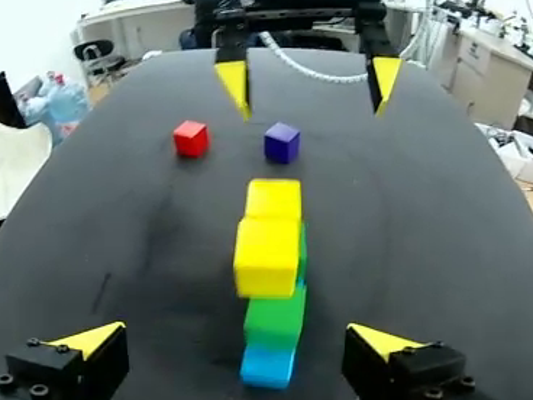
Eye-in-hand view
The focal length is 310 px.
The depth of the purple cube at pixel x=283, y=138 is 0.317 m.
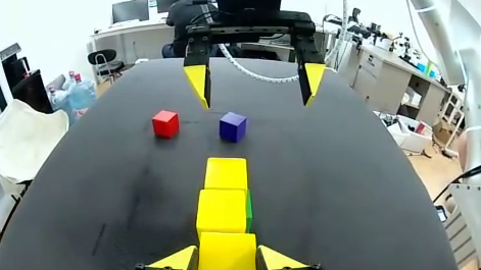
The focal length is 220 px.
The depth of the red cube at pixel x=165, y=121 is 0.311 m.
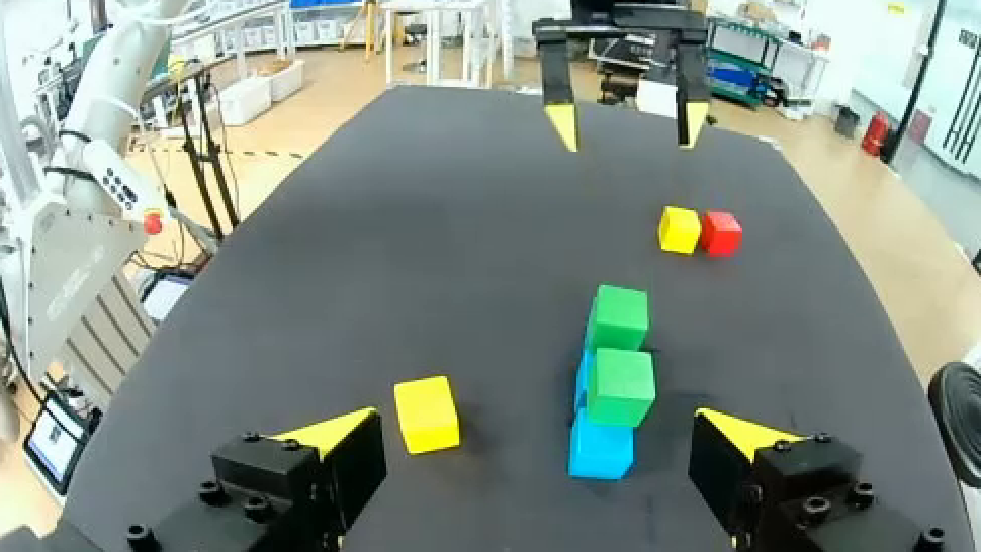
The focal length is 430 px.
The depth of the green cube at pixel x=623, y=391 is 0.199 m.
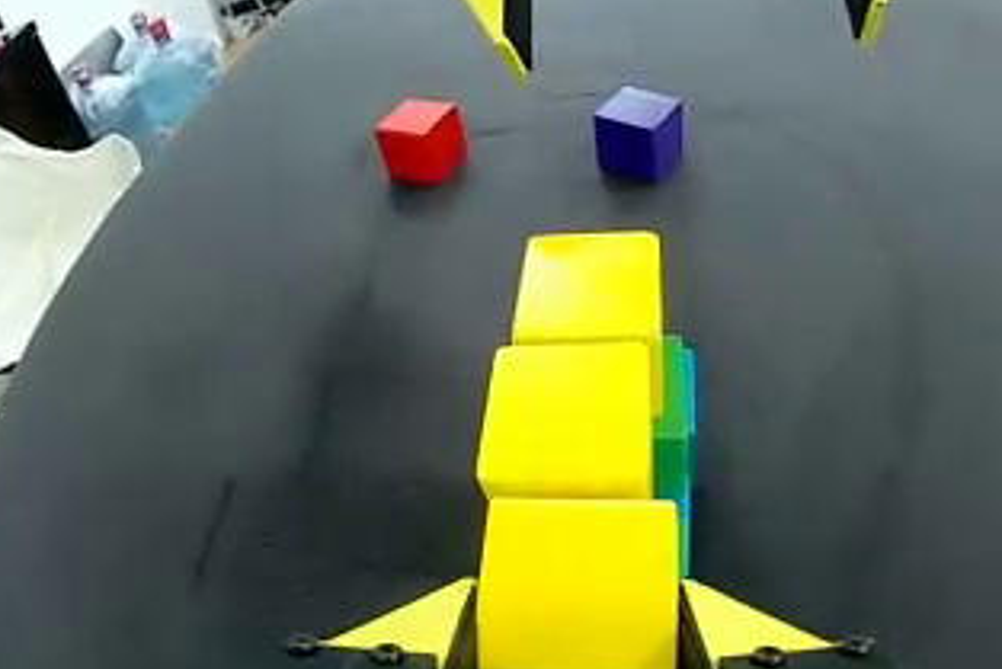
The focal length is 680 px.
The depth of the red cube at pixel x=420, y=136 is 0.299 m.
